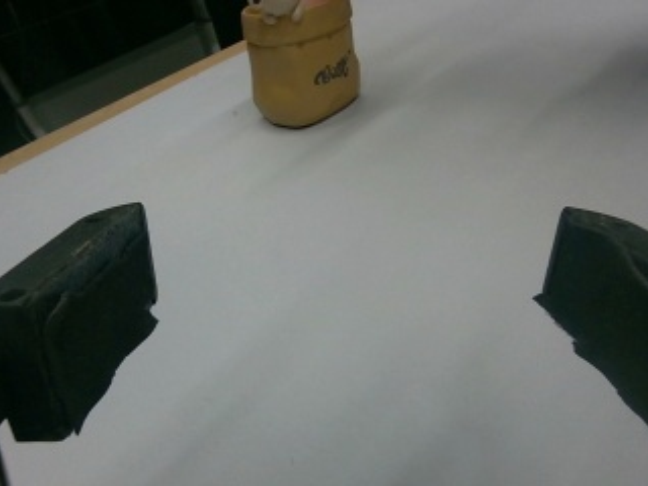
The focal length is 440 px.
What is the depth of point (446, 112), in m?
0.307
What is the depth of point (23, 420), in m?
0.070
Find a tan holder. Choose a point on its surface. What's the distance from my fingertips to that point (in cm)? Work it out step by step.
Where the fingertips would meet: pixel (357, 251), depth: about 11.2 cm
Tan holder: pixel (304, 61), depth: about 29.6 cm
Ahead = object depth - fingertip depth = 29.6 - 11.2 = 18.4 cm
Right of the fingertips: about -1.9 cm
Down from the fingertips: about -12.4 cm
Straight-line distance = sqrt(ahead^2 + right^2 + down^2) = sqrt(18.4^2 + (-1.9)^2 + (-12.4)^2) = 22.3 cm
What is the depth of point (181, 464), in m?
0.153
